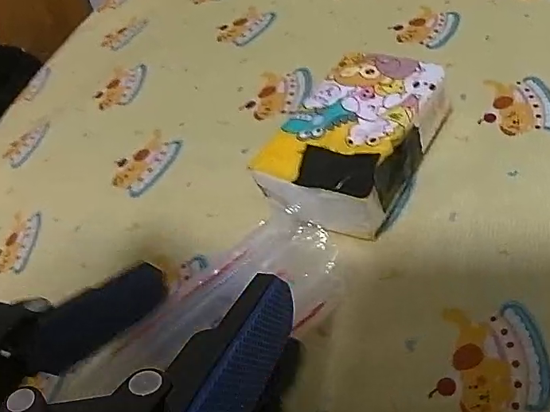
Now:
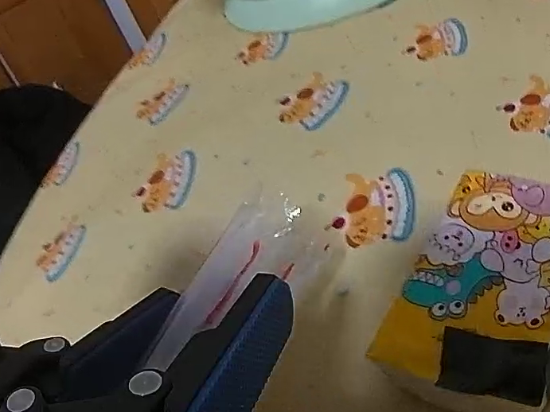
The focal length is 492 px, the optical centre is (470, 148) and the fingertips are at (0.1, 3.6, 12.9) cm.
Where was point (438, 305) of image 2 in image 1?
[304, 131]
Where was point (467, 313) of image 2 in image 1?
[325, 136]
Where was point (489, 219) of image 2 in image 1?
[354, 79]
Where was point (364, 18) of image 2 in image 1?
out of view
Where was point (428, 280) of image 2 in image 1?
[301, 117]
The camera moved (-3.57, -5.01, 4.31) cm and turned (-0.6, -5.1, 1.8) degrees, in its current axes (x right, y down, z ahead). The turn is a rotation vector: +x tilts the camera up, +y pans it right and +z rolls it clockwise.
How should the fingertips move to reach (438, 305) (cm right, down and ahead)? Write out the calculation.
Match in image 1: (304, 131)
Lens distortion: small
Corrected for the turn = (304, 131) rotated by (0.6, 5.1, -1.8) degrees = (351, 131)
Shift in y = 131 - 305 = -174 px
Pixels from centre = 131 - 148 = -17 px
Depth = (focal length · move down - pixels from centre · move ahead) / shift = (492 · (-5.01) - (-17) · 4.31) / (-174) = (-2464.92 - (-73.27)) / (-174) = -2391.65 / (-174) = 13.7 cm
Right of the camera = (x - centre x) · depth / focal length = (438 - 470) · 13.7 / 492 = -0.9 cm
Down from the camera = (y - centre y) · depth / focal length = (305 - 148) · 13.7 / 492 = 4.4 cm
From the fingertips = (right, down, depth) - fingertips = (-0.9, 4.4, 13.7) - (0.1, 3.6, 12.9) = (-1.0, 0.8, 0.8) cm
Would closing now pinch that exact spot? maybe
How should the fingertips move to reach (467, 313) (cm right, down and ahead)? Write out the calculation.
Match in image 1: (325, 136)
Lens distortion: small
Corrected for the turn = (325, 136) rotated by (0.6, 5.1, -1.8) degrees = (371, 135)
Shift in y = 135 - 313 = -178 px
Pixels from centre = 135 - 148 = -13 px
Depth = (focal length · move down - pixels from centre · move ahead) / shift = (492 · (-5.01) - (-13) · 4.31) / (-178) = (-2464.92 - (-56.03)) / (-178) = -2408.89 / (-178) = 13.5 cm
Right of the camera ≈ -0.1 cm
Down from the camera ≈ 4.7 cm
From the fingertips = (right, down, depth) - fingertips = (-0.1, 4.7, 13.5) - (0.1, 3.6, 12.9) = (-0.2, 1.1, 0.6) cm
Would closing now pinch that exact spot? maybe
